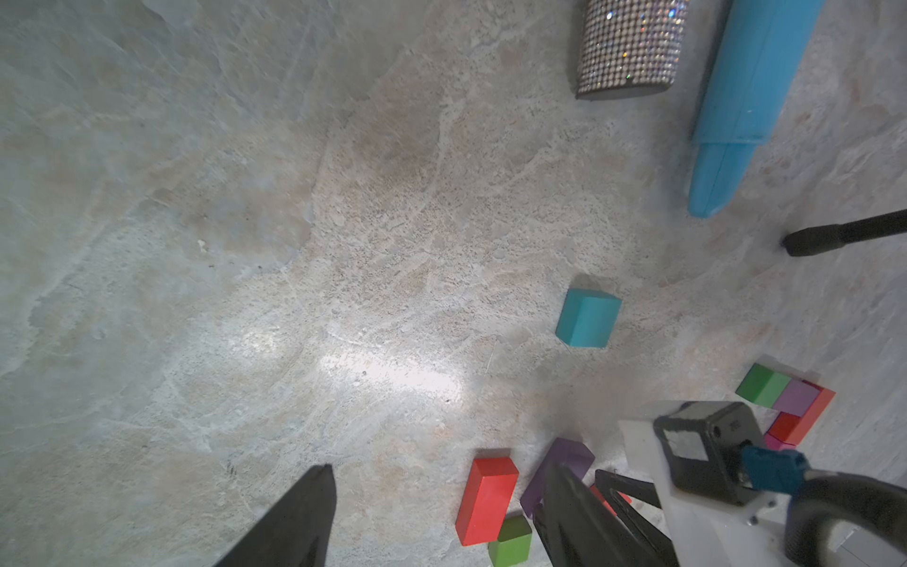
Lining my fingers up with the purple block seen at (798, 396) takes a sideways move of 32.2 centimeters right.
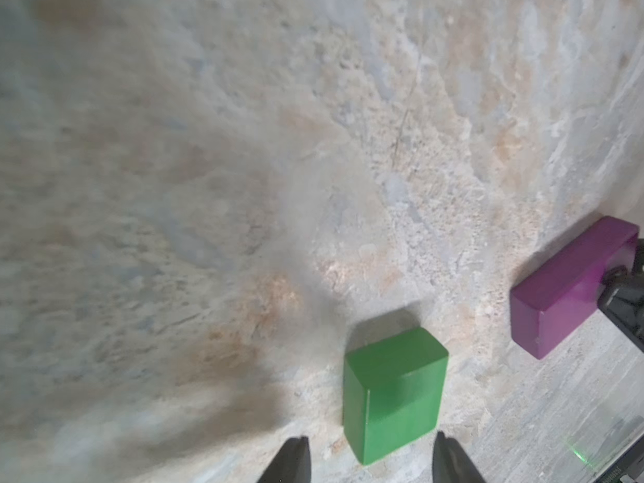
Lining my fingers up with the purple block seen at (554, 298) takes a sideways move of 6.6 centimeters right.
